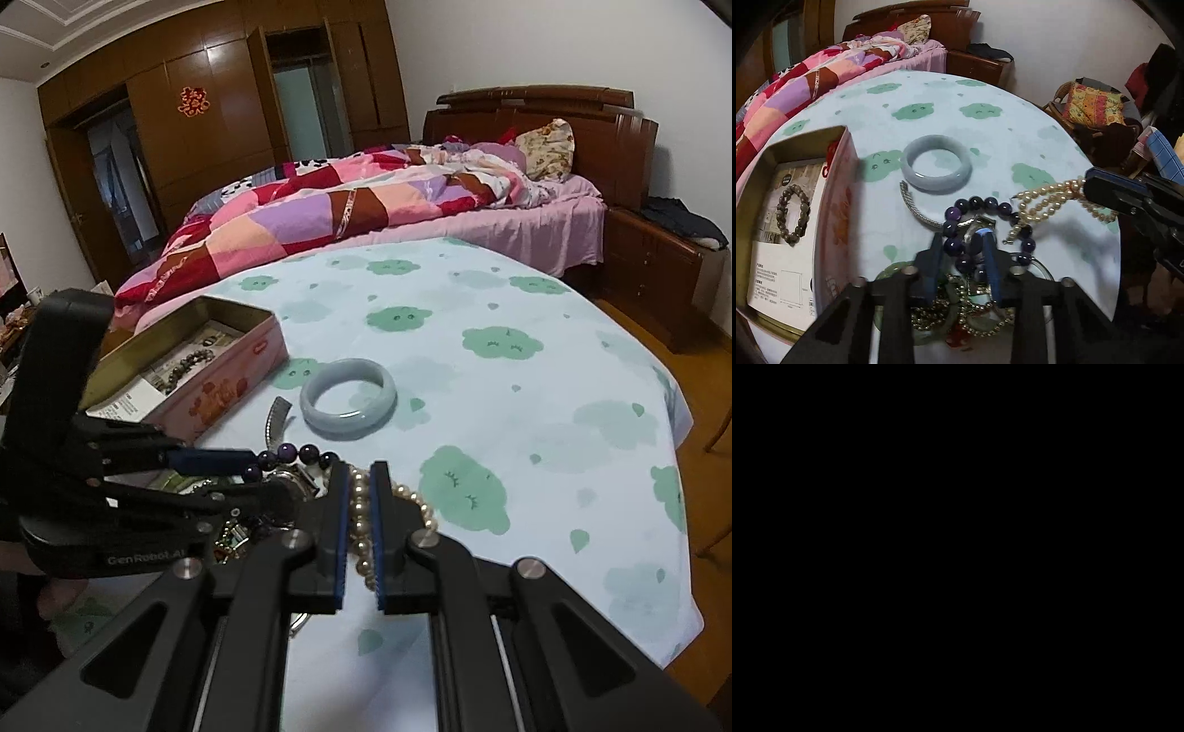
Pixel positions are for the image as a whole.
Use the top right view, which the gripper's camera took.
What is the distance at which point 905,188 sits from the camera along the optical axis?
14.2cm

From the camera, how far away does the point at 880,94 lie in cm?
25.3

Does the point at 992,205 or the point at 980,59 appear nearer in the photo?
the point at 992,205

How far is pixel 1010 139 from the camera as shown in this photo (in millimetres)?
221

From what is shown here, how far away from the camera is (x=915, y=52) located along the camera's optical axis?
0.956 metres

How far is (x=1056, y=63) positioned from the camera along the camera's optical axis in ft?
3.624

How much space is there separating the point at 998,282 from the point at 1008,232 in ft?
0.264

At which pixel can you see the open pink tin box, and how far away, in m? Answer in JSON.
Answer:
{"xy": [832, 196], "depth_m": 0.102}

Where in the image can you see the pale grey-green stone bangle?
(936, 175)

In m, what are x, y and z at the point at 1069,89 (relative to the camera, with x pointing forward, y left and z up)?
(0.836, -0.723, 0.703)

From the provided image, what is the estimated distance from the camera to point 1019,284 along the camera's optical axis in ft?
0.225

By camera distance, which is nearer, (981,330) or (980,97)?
(981,330)

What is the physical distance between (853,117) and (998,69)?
4.449 feet

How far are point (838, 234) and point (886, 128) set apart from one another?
157 mm

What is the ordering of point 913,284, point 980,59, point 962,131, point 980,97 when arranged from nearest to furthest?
point 913,284
point 962,131
point 980,97
point 980,59

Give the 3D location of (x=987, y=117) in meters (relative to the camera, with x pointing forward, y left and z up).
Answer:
(0.244, -0.039, 0.115)

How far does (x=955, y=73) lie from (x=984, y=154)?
150.6 centimetres

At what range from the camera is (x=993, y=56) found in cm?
112.2

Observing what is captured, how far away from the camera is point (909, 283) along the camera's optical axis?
6.9 centimetres
